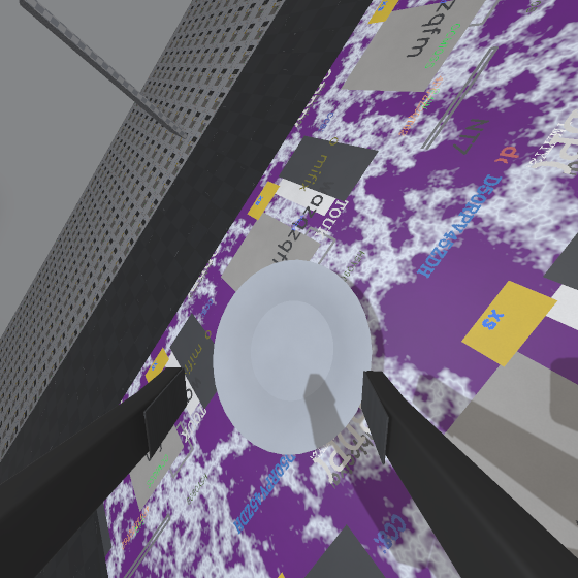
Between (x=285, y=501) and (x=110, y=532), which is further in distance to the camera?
(x=110, y=532)

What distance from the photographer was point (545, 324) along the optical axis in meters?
0.130

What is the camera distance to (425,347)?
156 mm

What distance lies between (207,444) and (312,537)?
0.114 m

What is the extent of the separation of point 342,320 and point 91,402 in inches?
16.18

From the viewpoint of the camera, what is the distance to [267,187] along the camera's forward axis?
279 mm

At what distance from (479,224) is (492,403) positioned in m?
0.107

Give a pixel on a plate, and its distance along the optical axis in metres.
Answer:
(291, 357), 0.201 metres

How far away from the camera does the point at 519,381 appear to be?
12.9 cm

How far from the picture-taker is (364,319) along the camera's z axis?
0.162 m

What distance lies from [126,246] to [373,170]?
8.341ft

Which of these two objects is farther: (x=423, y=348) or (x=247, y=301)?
(x=247, y=301)

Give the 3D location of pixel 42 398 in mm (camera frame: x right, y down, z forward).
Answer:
(-470, 210, 470)

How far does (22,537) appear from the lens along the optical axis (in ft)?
0.170

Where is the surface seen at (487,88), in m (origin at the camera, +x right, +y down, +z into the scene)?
(0.144, -0.145, 0.178)

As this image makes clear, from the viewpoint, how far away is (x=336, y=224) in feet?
0.710

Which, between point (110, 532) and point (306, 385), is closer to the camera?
point (306, 385)

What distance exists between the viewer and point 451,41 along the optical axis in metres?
0.204
